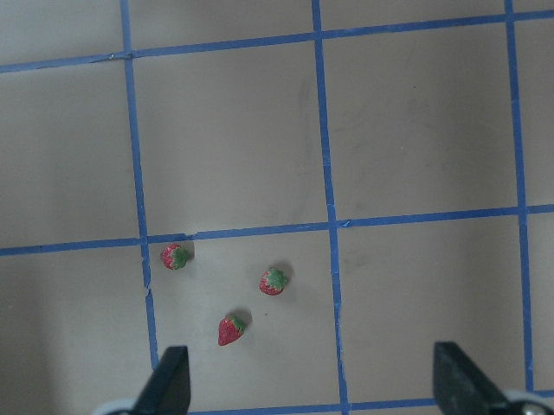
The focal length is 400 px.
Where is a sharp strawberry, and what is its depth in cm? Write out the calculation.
Pixel: (174, 257)
Edge pixels: (165, 248), (184, 266)
Size in the image = √((184 - 165)² + (266 - 248)²) = 26 px
Real size ≈ 3.3 cm
Depth = focal length × real size / size in the image = 400 × 3.3 / 26 = 50.8 cm
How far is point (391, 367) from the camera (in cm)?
51.8
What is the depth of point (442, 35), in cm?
49.6
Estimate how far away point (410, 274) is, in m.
0.512
